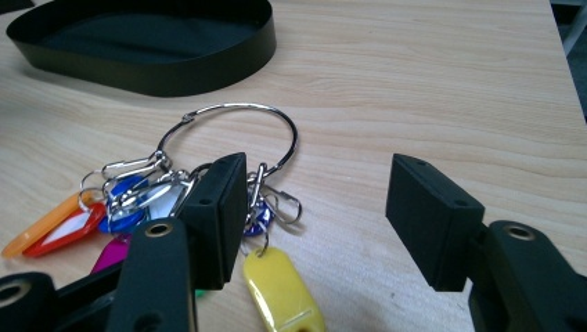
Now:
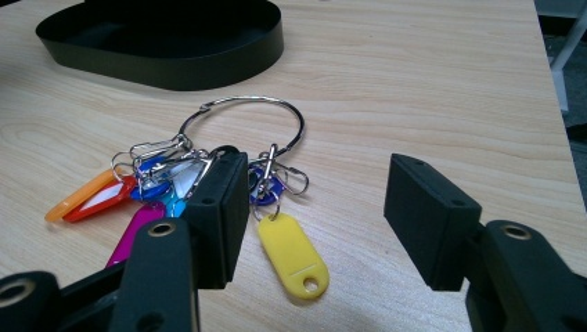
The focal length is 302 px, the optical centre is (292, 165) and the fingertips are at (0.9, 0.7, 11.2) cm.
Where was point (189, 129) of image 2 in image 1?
[170, 143]
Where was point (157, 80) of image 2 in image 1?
[138, 85]
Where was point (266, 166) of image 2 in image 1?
[254, 190]
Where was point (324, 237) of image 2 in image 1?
[320, 275]
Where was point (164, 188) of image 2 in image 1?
[137, 218]
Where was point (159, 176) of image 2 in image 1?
[131, 204]
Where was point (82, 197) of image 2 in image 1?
[46, 226]
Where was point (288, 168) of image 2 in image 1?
[279, 192]
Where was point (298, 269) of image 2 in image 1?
[289, 317]
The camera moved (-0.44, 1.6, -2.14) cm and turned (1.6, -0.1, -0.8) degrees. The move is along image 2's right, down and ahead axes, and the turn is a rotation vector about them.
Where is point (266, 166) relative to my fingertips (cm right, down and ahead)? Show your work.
Match in image 1: (254, 190)
Lens distortion: small
Without the rotation = (254, 190) rotated by (-1.6, 0.1, 0.8) degrees = (254, 198)
Parallax in y = 198 - 166 = 32 px
Pixels from centre = 198 - 165 = 33 px
Depth = (focal length * move down - pixels from centre * move ahead) / parallax = (302 * 1.6 - 33 * (-2.14)) / 32 = (483.2 - (-70.62)) / 32 = 553.82 / 32 = 17.3 cm
Right of the camera = (x - centre x) * depth / focal length = (266 - 292) * 17.3 / 302 = -1.5 cm
Down from the camera = (y - centre y) * depth / focal length = (166 - 165) * 17.3 / 302 = 0.1 cm
Offset = (right, down, depth) - fingertips = (-1.5, 0.1, 17.3) - (0.9, 0.7, 11.2) = (-2.4, -0.6, 6.1) cm
Between the fingers? no
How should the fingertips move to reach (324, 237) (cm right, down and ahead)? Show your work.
Match in image 1: (320, 275)
Lens distortion: small
Without the rotation = (320, 275) rotated by (-1.6, 0.1, 0.8) degrees = (319, 285)
Parallax in y = 285 - 237 = 48 px
Pixels from centre = 285 - 165 = 120 px
Depth = (focal length * move down - pixels from centre * move ahead) / parallax = (302 * 1.6 - 120 * (-2.14)) / 48 = (483.2 - (-256.8)) / 48 = 740 / 48 = 15.4 cm
Right of the camera = (x - centre x) * depth / focal length = (324 - 292) * 15.4 / 302 = 1.6 cm
Down from the camera = (y - centre y) * depth / focal length = (237 - 165) * 15.4 / 302 = 3.7 cm
Offset = (right, down, depth) - fingertips = (1.6, 3.7, 15.4) - (0.9, 0.7, 11.2) = (0.7, 3.0, 4.2) cm
Between the fingers? no
